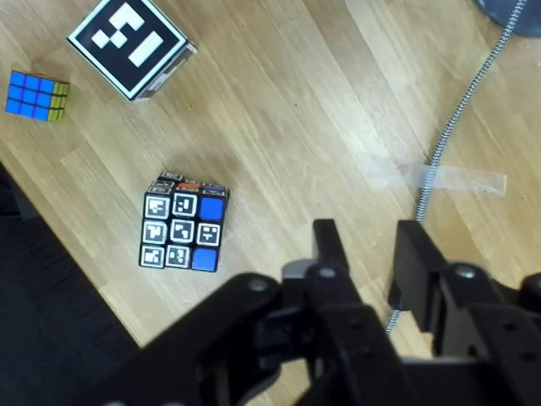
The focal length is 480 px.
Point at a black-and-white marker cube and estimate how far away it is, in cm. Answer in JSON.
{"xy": [127, 40], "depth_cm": 30.5}
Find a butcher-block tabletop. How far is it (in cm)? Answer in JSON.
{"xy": [295, 126], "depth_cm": 37.6}
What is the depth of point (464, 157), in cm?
39.1
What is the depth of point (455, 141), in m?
0.39
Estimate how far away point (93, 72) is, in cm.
35.9
